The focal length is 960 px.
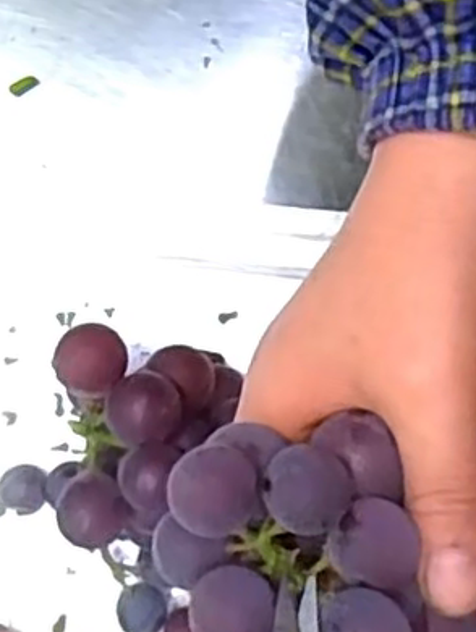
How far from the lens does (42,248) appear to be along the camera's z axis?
429 mm

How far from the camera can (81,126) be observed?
446mm

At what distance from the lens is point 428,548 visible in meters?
0.25

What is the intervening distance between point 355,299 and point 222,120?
0.22 m

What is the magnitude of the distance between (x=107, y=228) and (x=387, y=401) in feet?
0.72

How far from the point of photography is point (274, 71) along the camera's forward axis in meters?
0.45

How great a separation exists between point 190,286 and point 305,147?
0.09 meters

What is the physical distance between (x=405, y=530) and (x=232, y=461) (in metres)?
0.05

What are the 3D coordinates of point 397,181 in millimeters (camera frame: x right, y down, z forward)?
(44, -37, 265)

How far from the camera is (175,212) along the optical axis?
44.2cm

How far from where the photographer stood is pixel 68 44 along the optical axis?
452mm

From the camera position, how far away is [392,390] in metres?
0.25

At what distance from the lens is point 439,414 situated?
0.24 metres

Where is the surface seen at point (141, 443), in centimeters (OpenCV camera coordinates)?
(-3.5, 4.6, 35.5)

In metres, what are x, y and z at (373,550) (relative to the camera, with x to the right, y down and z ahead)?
(0.032, 0.056, 0.242)

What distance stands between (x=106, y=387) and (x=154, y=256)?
0.295 ft

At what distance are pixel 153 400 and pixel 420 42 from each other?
0.16 meters

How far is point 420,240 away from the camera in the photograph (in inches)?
9.94
